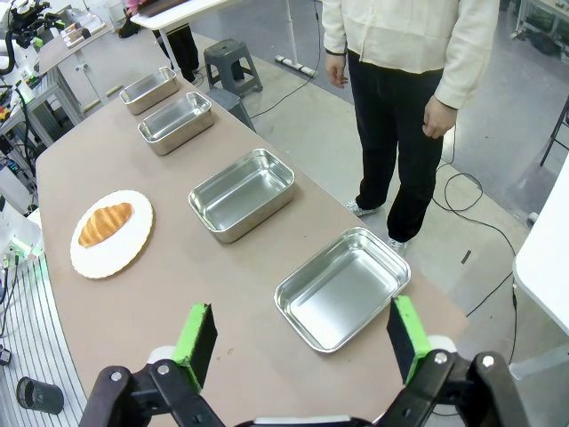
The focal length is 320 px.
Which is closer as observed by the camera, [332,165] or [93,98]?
[332,165]

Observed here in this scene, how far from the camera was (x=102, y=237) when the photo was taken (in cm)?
60.6

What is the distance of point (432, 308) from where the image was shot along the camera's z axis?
456 mm

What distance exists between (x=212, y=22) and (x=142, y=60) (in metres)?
1.133

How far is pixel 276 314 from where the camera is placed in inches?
19.38

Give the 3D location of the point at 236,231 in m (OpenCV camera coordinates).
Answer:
(-0.084, 0.020, 0.557)

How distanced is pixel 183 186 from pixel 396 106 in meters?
0.647

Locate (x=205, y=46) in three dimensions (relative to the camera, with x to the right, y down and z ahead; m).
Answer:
(-0.880, -1.926, 3.134)

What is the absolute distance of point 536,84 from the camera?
2.102 metres

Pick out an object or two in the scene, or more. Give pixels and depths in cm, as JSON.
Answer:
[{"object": "bread", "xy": [105, 223], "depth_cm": 61.5}]

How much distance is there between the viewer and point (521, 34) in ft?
8.784

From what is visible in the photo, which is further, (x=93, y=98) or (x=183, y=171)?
(x=93, y=98)

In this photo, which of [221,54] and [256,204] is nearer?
[256,204]

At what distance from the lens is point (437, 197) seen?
1.604 meters

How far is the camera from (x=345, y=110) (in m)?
2.165

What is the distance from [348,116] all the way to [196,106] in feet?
5.042

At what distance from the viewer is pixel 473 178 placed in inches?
64.54

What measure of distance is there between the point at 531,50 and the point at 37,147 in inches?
197.01
